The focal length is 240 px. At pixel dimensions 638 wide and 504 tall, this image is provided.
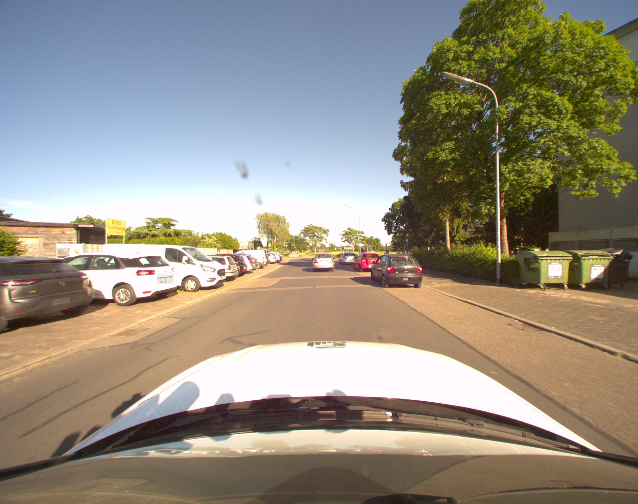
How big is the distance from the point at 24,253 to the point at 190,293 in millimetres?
6462

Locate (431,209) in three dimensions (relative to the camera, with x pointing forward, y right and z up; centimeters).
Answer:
(1716, 773, 293)

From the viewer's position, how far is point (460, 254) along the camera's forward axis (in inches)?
530

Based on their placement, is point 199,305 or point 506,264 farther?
point 506,264

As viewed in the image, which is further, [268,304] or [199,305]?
[199,305]

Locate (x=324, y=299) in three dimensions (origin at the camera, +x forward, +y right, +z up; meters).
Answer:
(7.93, 0.02, -1.59)

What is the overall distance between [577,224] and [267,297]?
24.1 meters

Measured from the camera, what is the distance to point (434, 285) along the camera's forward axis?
1092 cm

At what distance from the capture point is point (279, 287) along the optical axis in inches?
428

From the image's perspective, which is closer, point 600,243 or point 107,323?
point 107,323

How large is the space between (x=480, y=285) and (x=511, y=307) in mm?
4036

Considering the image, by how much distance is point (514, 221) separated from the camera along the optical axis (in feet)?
110

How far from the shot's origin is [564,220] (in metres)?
19.1

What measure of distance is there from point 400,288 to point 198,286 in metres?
8.39

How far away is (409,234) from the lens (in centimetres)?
4831

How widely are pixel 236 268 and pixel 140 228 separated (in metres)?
23.0

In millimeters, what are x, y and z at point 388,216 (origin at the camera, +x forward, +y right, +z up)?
(51572, 14108, 7350)

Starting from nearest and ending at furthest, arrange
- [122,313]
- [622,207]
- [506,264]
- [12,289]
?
[12,289], [122,313], [506,264], [622,207]

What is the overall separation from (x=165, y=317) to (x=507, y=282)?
12.4 metres

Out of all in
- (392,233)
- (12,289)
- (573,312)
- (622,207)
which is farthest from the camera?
(392,233)

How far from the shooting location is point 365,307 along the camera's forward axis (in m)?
6.69

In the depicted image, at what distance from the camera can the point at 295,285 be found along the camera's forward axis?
37.6 feet

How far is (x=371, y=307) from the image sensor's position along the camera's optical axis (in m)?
6.75
